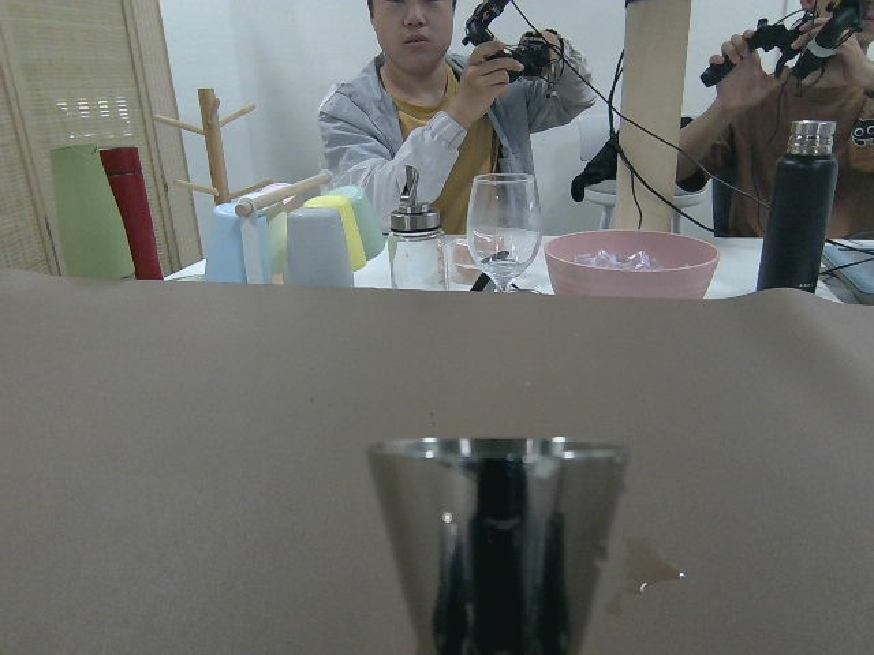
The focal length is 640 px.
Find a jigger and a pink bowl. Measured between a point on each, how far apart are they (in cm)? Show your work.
Jigger: pixel (499, 521), depth ~ 15.5 cm
Pink bowl: pixel (678, 283), depth ~ 65.6 cm
Difference across the image ~ 25.2 cm
Depth difference = 65.6 - 15.5 = 50.1 cm
Distance = sqrt(difference across the image**2 + depth difference**2) = sqrt(25.2**2 + 50.1**2) = 56.1 cm
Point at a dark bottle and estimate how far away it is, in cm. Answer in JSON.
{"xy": [806, 180], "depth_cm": 76.7}
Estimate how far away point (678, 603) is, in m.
0.233
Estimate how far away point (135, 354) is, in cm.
47.3
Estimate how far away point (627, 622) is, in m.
0.225
